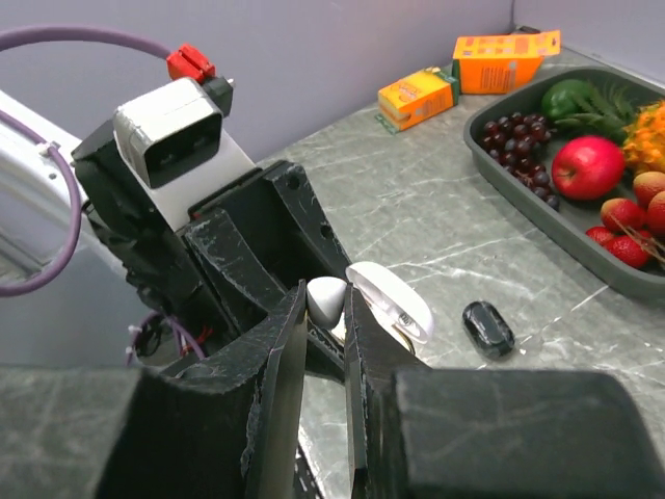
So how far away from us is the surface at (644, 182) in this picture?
0.453 m

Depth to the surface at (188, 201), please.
0.217 m

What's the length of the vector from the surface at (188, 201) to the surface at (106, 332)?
0.457 m

